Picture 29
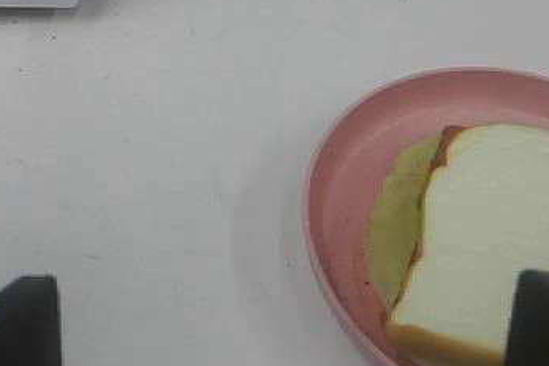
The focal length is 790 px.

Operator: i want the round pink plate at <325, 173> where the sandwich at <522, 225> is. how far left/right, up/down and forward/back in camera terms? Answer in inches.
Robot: right 3.5 / down 0.8 / back 2.0
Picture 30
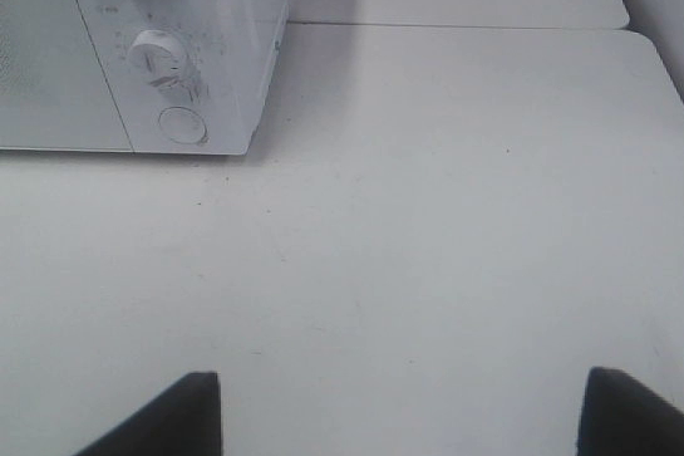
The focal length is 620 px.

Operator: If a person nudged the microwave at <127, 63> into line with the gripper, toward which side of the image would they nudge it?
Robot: right
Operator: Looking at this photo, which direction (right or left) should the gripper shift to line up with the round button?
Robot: left
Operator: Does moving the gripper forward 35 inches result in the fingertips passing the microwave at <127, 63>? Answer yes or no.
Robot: yes
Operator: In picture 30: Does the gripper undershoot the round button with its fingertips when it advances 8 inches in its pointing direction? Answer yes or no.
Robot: yes
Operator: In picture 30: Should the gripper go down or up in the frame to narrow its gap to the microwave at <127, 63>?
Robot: up
